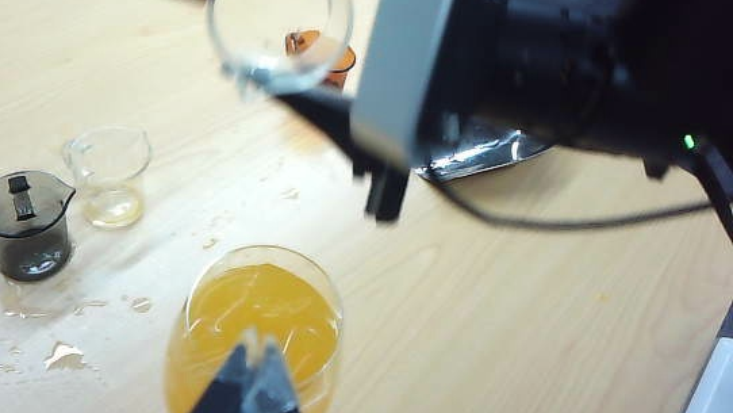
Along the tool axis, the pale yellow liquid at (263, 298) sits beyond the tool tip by 0.138 meters.
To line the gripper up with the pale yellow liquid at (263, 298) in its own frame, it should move 0.014 meters to the left and 0.122 meters down.
